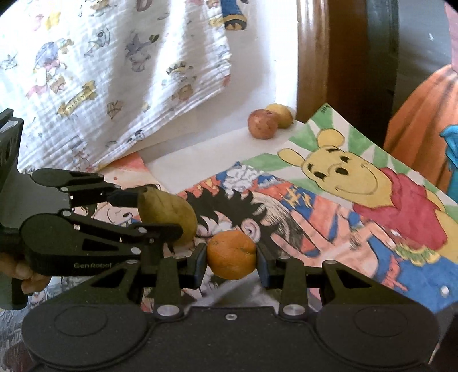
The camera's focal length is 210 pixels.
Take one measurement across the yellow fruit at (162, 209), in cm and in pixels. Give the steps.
Physical size ≈ 7.1 cm
Edges: (138, 194), (196, 232)
Apparent size = √((196 − 138)² + (232 − 194)²) = 69 px
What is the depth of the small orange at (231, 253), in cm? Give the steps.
Physical size ≈ 3.3 cm
Edges: (231, 230), (231, 279)
Apparent size = 279 − 230 = 49 px
Depth = focal length × physical size / apparent size = 210 × 3.3 / 49 = 14.1 cm
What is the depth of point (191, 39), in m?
0.283
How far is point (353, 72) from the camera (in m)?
0.407
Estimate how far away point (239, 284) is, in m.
0.183
